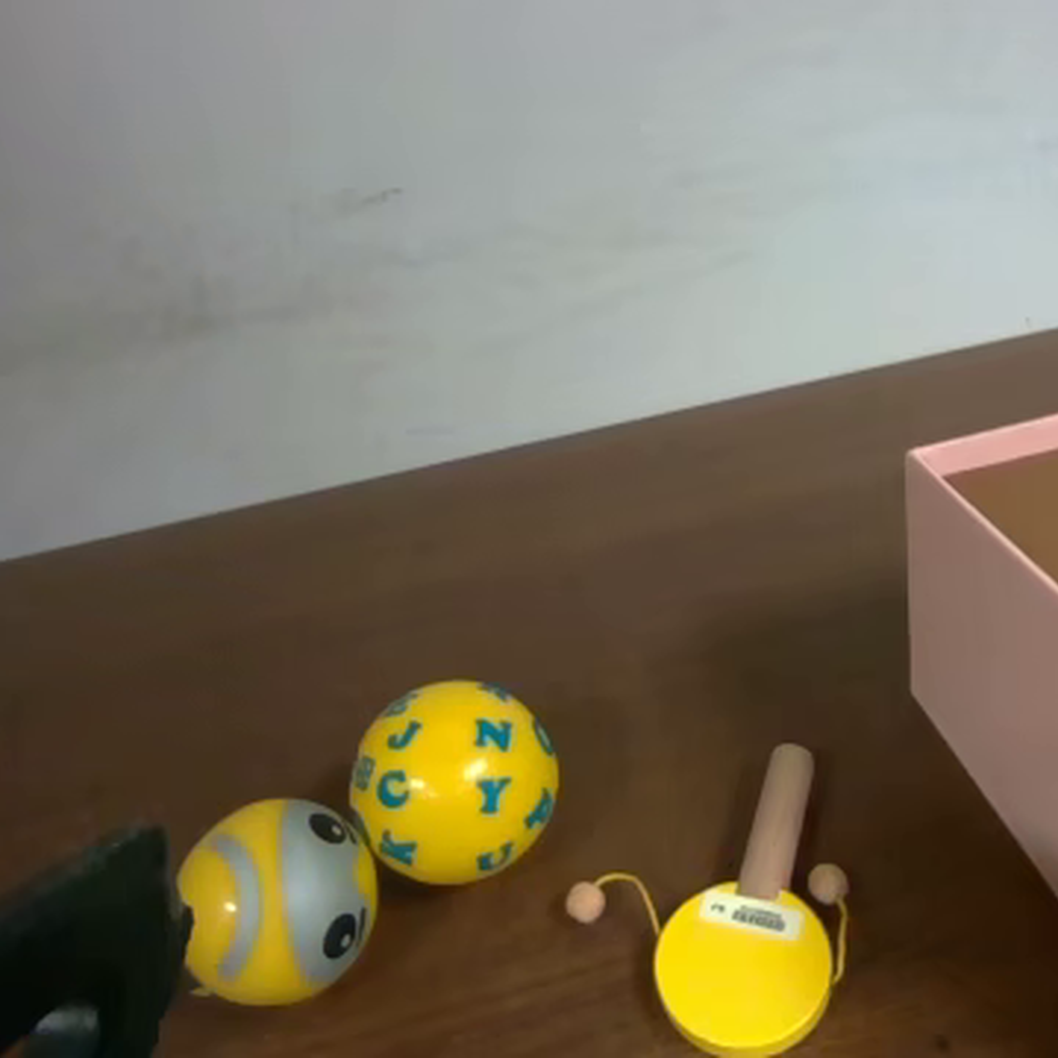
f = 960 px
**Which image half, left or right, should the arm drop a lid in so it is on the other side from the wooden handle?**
Left.

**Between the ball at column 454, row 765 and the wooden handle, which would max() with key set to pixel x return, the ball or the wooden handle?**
The wooden handle.

